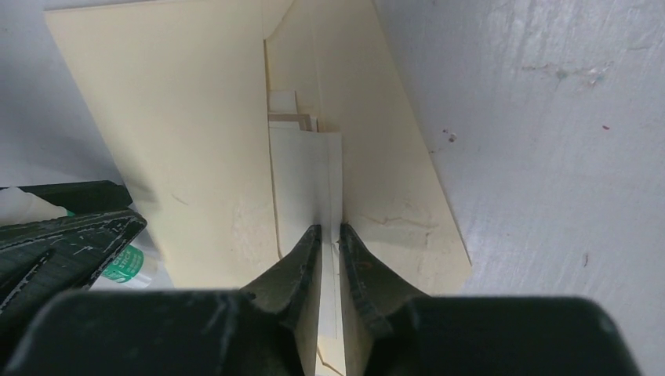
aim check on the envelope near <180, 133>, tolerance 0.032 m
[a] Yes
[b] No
b
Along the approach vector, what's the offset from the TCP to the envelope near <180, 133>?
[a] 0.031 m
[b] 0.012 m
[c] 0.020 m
a
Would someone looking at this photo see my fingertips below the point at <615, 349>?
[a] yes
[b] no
b
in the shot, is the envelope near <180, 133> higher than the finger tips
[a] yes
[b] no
a
